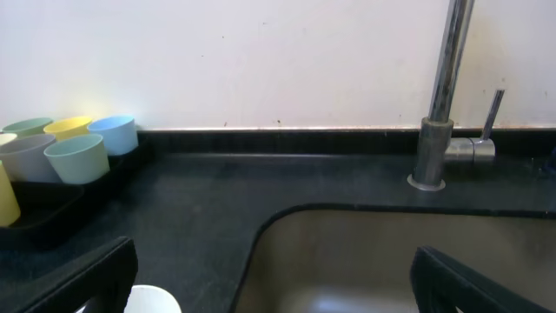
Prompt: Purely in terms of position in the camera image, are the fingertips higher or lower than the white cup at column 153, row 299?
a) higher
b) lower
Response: a) higher

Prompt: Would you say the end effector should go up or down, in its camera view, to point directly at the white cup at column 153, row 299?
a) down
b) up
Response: a) down

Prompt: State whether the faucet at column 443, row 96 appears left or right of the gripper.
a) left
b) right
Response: b) right

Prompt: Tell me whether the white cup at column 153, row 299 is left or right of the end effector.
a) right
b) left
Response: b) left

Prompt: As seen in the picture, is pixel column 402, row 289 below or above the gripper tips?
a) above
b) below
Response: b) below

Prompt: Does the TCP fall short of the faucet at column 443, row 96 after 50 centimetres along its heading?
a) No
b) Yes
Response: a) No

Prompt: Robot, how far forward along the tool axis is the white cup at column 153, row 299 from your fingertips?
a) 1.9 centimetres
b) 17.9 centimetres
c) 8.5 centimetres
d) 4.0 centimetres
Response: d) 4.0 centimetres

